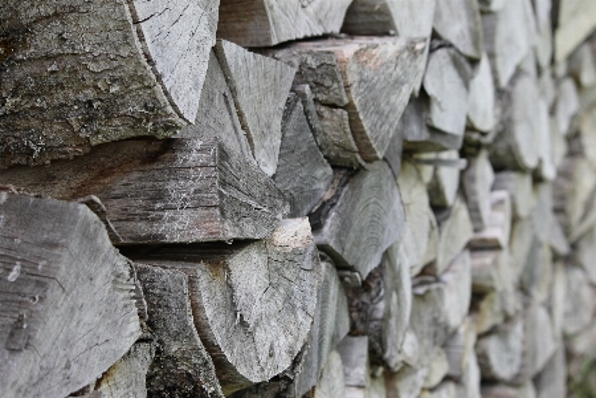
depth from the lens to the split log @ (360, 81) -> It's roughly 121.1 centimetres from the lens.
